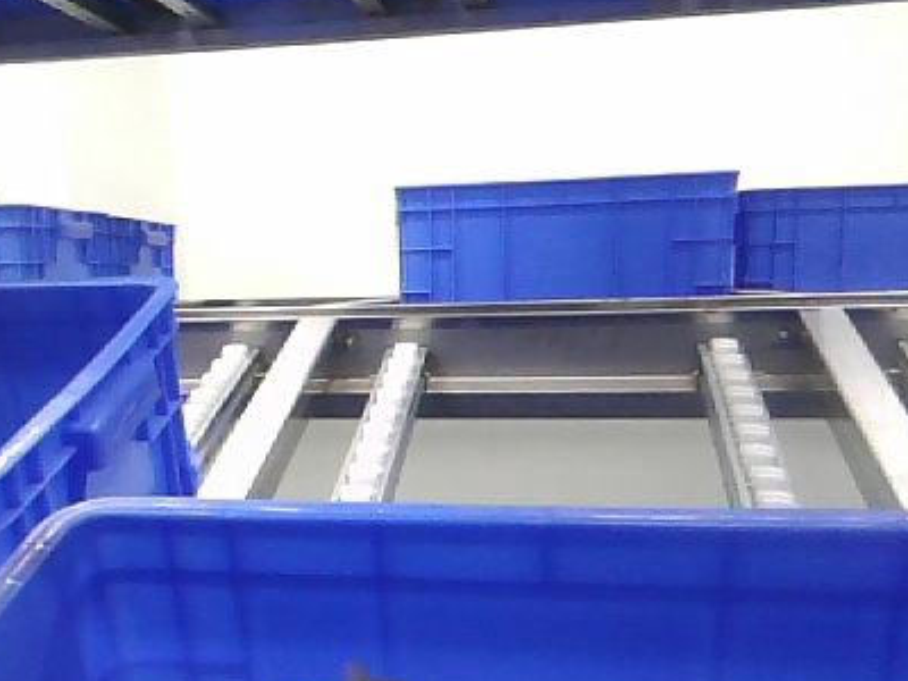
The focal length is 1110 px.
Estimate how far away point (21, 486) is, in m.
0.558
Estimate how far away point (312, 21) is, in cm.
206.8
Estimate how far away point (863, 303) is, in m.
1.062
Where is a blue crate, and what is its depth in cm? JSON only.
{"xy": [648, 232], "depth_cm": 143.9}
